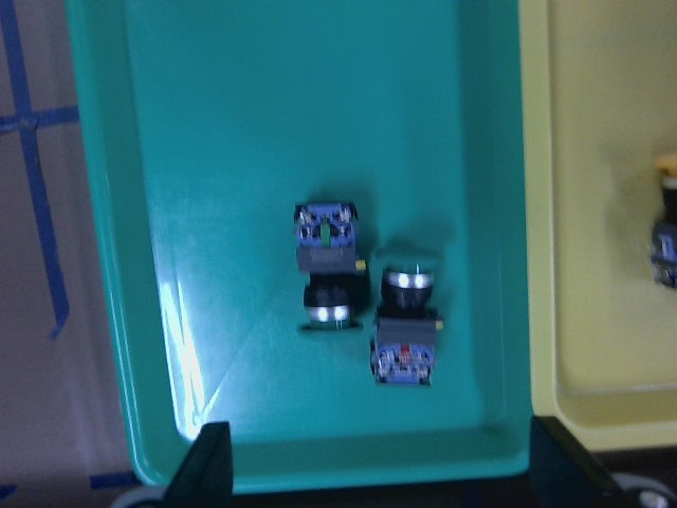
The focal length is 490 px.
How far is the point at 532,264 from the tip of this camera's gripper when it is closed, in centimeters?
15.1

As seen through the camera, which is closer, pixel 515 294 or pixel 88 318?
pixel 515 294

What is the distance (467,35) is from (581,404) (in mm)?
228

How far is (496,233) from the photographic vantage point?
0.969 ft

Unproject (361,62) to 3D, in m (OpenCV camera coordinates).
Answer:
(0.012, -0.110, 0.284)

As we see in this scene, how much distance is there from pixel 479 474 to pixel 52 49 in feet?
1.164

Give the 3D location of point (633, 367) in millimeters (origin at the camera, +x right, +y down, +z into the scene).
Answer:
(181, 70, 304)

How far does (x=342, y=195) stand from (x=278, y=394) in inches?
5.15

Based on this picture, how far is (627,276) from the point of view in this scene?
0.296 metres

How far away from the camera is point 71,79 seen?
28.9cm

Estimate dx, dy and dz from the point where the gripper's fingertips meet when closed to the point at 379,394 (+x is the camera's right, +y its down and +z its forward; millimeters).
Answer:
(12, 31, 150)

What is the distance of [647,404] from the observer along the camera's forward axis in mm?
293

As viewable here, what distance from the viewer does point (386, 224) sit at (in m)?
0.296

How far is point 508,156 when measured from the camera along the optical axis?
285 mm

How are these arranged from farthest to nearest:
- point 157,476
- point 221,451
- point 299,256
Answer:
point 157,476 > point 299,256 > point 221,451

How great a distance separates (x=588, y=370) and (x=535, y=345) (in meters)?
0.057

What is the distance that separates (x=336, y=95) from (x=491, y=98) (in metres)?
0.089

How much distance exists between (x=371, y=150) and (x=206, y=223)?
4.26 inches

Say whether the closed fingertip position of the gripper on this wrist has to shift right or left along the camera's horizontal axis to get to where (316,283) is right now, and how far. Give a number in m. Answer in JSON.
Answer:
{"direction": "left", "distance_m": 0.025}

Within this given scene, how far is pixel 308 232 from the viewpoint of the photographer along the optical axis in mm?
272

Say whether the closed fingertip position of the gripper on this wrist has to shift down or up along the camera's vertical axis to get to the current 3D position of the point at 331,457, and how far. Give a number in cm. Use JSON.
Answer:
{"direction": "down", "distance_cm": 6.7}

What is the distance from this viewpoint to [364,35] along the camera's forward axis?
28.2 cm

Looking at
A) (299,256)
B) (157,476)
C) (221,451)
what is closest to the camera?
(221,451)

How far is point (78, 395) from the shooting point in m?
0.315

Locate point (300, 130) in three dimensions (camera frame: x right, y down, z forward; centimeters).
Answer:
(-2.3, -7.3, 29.0)

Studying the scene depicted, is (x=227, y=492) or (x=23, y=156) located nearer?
(x=227, y=492)

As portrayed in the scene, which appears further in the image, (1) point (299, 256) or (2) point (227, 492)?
(1) point (299, 256)
